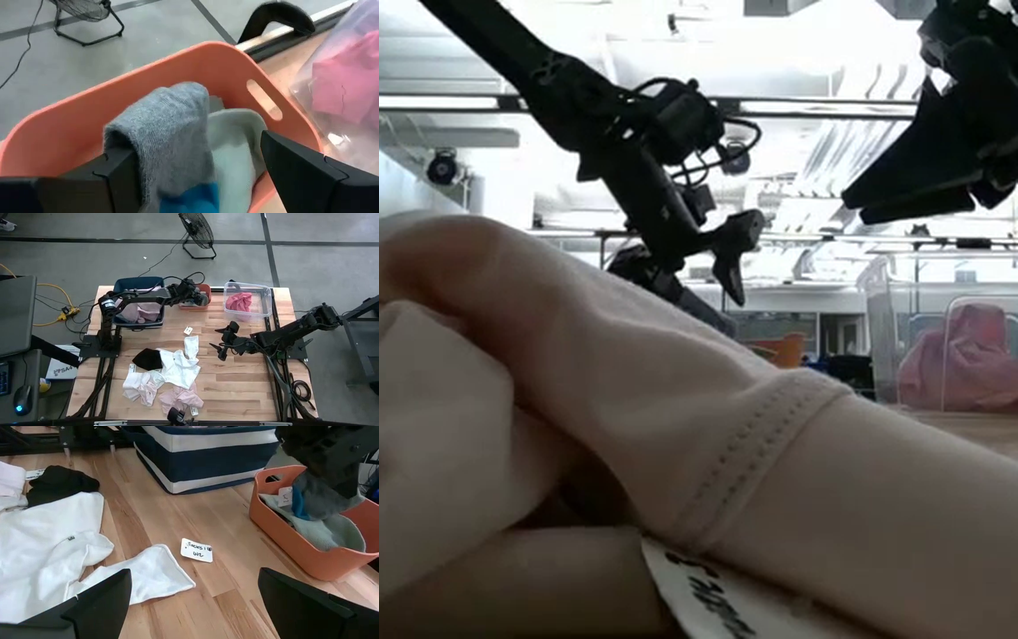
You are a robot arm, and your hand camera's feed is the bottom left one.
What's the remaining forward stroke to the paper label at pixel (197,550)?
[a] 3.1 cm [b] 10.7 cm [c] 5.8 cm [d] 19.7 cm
d
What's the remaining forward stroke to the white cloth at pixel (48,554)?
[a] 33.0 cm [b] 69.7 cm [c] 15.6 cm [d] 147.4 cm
c
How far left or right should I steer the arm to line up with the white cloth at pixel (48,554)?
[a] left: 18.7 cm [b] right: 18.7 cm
a
